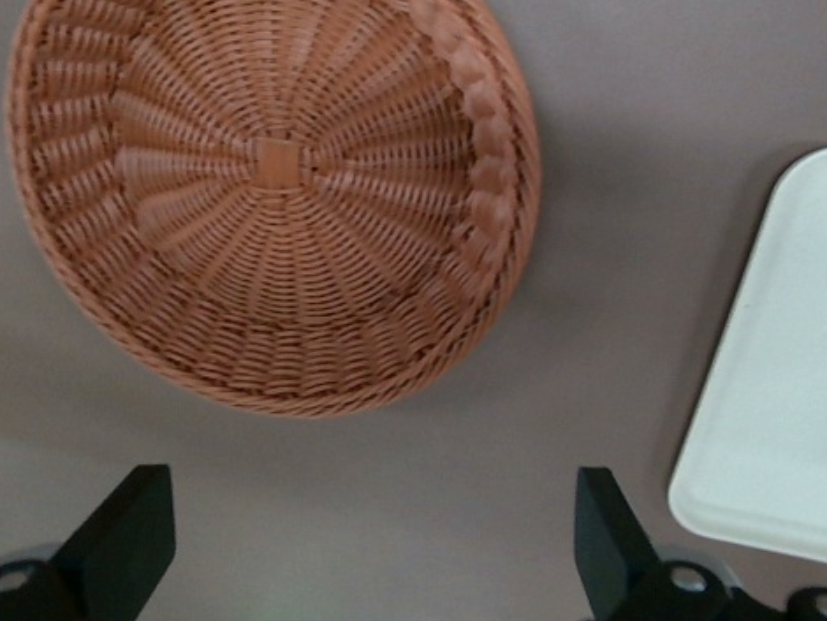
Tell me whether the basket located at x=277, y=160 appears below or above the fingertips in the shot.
above
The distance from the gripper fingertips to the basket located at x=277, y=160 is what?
266 mm
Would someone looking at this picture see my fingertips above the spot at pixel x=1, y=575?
yes
